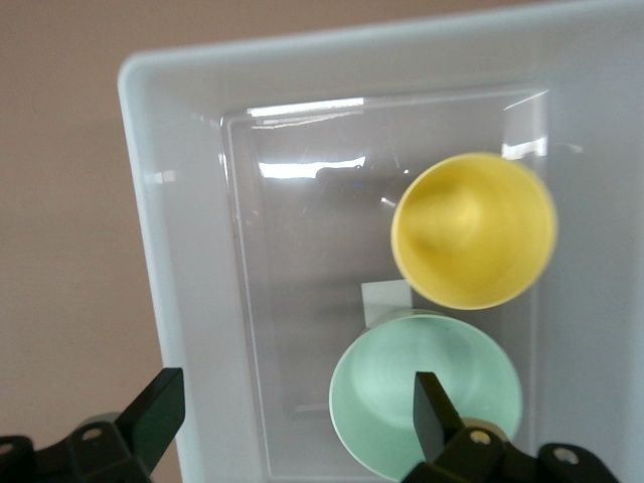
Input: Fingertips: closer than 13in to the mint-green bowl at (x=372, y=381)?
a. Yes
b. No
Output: a
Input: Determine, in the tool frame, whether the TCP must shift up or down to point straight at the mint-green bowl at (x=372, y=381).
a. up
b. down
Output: b
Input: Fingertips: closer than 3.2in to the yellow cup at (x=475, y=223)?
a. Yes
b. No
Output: b
